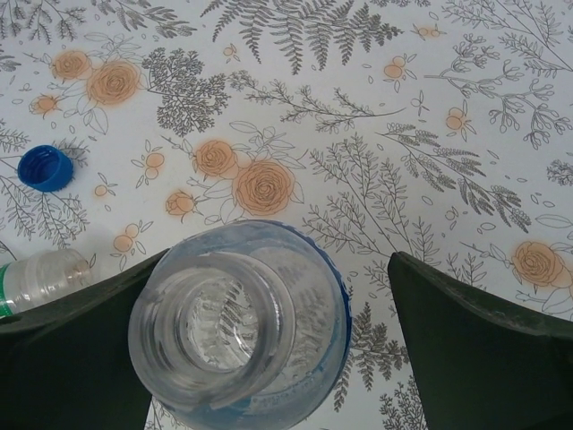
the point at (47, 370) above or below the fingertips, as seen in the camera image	Below.
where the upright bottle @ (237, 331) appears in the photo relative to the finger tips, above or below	Below.
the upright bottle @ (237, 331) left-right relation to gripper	Left.
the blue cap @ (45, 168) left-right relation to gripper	Left.
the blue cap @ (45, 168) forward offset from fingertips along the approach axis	9.8 centimeters.
